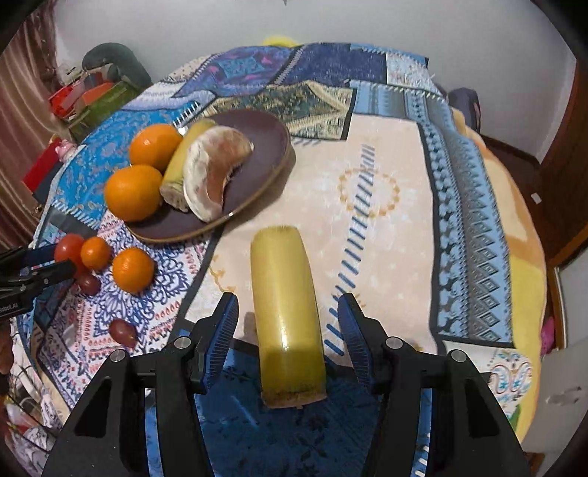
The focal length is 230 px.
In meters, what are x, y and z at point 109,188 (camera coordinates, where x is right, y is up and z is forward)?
(-0.169, 0.047, 0.157)

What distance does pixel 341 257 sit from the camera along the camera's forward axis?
160mm

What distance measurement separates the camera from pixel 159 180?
0.177 meters

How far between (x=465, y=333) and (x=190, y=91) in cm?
53.5

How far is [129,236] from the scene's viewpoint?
18.5cm

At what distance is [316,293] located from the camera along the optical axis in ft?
0.473

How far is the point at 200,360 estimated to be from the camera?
0.067 meters

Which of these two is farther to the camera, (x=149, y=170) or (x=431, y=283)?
(x=149, y=170)

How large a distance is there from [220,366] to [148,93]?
1.841 ft

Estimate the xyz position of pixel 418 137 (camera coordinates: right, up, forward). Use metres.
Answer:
(0.148, 0.120, 0.225)

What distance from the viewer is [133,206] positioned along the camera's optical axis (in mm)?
161

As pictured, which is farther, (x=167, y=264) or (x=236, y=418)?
(x=167, y=264)

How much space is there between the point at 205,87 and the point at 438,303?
1.532 feet

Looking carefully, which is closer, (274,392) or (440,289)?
(274,392)

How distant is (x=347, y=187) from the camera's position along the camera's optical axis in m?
0.189

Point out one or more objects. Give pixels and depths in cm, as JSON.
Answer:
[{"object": "brown plate", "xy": [267, 147], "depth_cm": 21.0}, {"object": "pale peeled segment", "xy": [214, 172], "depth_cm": 17.6}]

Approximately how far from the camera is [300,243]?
0.478 feet

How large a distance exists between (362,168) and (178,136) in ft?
0.628
